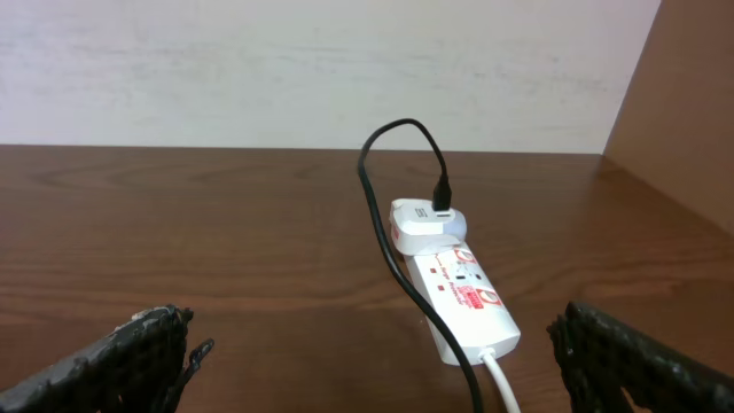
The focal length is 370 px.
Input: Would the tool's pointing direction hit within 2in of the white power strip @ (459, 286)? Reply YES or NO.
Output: NO
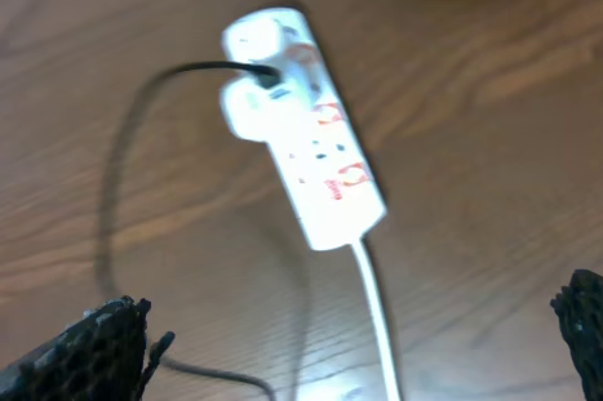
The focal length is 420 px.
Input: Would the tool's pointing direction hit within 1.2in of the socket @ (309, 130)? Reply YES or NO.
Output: NO
